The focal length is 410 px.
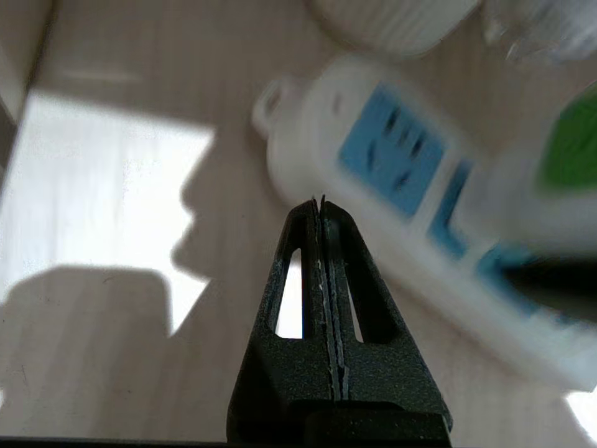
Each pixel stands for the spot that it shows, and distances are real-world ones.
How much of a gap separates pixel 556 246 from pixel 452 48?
16.0 centimetres

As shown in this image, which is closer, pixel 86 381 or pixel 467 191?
pixel 86 381

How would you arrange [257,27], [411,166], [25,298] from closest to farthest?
[25,298] < [411,166] < [257,27]

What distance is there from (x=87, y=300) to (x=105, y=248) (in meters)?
0.02

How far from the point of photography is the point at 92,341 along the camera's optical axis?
13.8 cm

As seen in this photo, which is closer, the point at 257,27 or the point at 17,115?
the point at 17,115

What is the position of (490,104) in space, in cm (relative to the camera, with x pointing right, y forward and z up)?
(10.8, 23.5, 6.8)

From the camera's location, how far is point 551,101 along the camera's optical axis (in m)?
0.26

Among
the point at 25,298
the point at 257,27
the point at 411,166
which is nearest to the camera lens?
the point at 25,298

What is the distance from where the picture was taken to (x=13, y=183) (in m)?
0.14

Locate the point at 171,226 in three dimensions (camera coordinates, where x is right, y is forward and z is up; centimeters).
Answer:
(-4.9, 15.8, -0.1)

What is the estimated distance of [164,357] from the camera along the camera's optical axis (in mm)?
145

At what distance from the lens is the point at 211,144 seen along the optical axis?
17.3 centimetres

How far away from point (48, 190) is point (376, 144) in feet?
0.40

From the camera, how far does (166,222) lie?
157mm

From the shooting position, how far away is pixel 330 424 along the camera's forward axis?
60 mm

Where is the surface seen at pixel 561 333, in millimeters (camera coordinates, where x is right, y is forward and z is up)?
(105, 166, -44)

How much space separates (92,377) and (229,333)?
0.05m

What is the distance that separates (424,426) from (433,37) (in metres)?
0.20

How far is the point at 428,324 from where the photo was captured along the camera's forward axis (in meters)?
0.18

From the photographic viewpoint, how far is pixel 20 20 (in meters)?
0.15

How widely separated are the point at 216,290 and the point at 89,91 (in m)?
0.09

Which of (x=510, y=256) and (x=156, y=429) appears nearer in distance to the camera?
(x=156, y=429)
